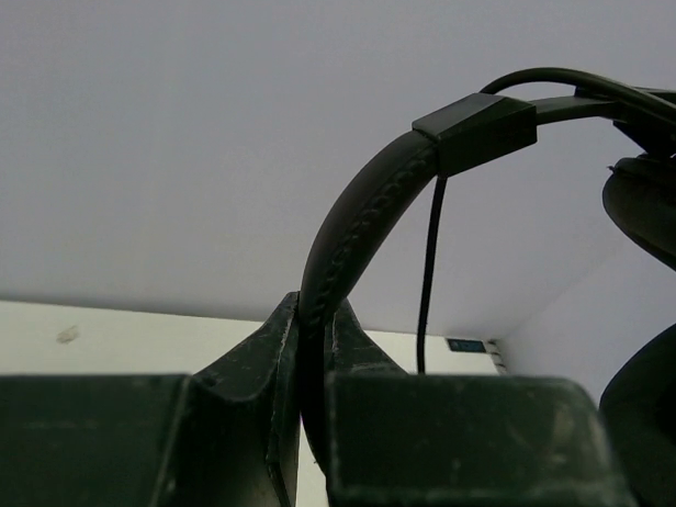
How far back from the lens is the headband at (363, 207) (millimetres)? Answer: 107
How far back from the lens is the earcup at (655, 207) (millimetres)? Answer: 118
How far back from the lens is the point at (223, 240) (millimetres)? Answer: 630
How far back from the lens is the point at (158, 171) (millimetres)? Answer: 522
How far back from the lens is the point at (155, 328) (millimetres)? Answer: 692
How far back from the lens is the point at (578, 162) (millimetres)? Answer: 640
